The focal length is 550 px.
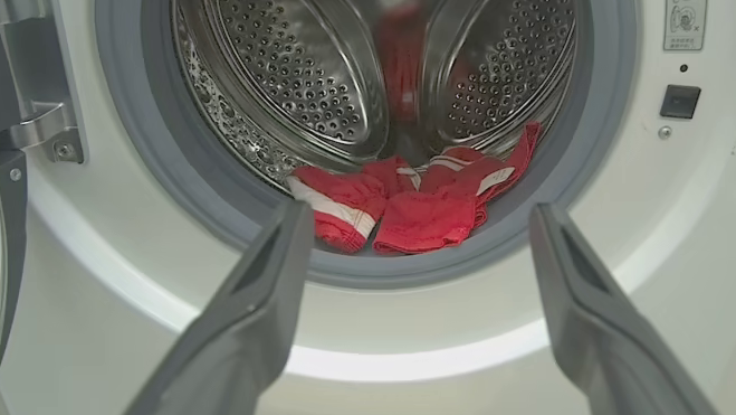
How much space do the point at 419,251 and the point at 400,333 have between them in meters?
0.072

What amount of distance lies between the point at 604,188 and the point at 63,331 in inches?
16.00

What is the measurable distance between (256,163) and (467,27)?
337 millimetres

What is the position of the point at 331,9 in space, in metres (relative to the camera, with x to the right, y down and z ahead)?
(-0.045, -0.236, 0.650)

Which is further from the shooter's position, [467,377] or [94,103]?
[467,377]

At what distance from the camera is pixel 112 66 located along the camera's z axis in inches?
13.67

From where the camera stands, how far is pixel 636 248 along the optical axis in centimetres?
37.1

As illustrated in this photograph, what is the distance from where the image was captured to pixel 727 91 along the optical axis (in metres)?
0.309

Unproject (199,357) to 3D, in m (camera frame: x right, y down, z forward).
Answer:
(-0.022, 0.020, 0.076)

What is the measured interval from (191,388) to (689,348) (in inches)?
16.90

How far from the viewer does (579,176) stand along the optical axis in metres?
0.353

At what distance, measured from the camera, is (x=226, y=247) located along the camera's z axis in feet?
1.361

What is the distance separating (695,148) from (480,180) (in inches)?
6.27

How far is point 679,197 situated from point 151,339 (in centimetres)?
39.1

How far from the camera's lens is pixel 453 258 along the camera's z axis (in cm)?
39.2

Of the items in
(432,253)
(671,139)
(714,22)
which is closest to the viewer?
(714,22)

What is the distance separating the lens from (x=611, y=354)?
0.071 meters

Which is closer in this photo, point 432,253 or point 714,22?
point 714,22

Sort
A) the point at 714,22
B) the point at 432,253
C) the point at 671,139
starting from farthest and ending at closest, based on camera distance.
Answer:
the point at 432,253
the point at 671,139
the point at 714,22

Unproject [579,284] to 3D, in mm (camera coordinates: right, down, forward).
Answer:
(32, 12, 81)

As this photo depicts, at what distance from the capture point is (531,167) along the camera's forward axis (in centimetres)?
39.1

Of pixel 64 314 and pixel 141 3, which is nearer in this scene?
pixel 141 3

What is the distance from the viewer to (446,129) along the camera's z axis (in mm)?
718
